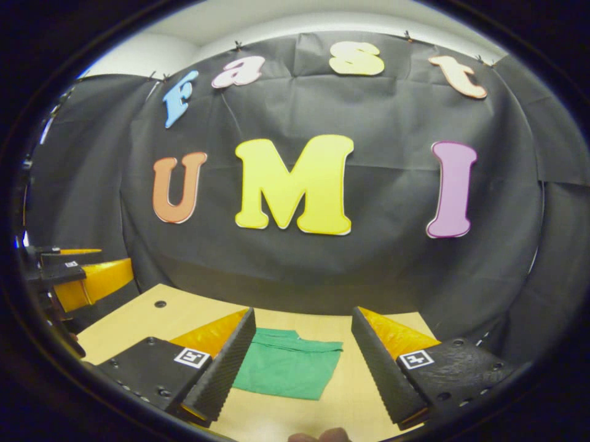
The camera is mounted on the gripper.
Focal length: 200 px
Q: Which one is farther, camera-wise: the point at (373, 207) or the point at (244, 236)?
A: The point at (244, 236).
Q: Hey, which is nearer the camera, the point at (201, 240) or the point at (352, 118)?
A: The point at (352, 118).
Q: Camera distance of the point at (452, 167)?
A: About 39.1 cm.
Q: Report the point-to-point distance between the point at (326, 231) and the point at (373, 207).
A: About 15.1 cm.
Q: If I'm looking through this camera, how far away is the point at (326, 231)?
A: About 53.4 cm.
